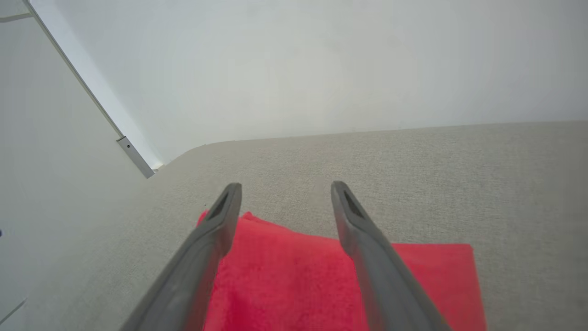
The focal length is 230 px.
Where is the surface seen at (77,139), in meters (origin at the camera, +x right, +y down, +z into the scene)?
(-0.893, -0.180, 0.893)

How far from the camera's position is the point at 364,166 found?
30.3 cm

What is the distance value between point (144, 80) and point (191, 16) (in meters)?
0.382

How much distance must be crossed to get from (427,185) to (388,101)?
0.333 m

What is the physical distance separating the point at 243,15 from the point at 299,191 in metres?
0.493

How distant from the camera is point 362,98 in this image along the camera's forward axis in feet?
1.727

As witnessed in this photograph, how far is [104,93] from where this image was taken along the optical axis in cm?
94.7

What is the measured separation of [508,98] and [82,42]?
1402 mm

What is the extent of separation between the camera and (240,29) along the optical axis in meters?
0.558

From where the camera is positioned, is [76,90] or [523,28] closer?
[523,28]

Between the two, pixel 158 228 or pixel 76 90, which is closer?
pixel 158 228

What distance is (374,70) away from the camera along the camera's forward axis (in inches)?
18.92

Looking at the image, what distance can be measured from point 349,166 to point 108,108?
1146mm

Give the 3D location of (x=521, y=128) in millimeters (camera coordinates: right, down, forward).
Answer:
(286, -69, 274)

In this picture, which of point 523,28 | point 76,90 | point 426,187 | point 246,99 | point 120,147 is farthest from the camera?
point 120,147

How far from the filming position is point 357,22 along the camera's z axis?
444 mm

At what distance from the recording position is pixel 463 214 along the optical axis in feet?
0.644

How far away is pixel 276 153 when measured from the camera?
1.422 feet

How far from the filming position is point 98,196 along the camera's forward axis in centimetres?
95.8

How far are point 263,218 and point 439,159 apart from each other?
223mm

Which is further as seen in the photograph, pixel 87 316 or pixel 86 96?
pixel 86 96

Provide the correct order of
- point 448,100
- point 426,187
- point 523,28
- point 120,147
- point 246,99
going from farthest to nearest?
point 120,147 > point 246,99 > point 448,100 > point 523,28 > point 426,187

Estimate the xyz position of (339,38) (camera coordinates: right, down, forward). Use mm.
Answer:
(94, -307, 476)
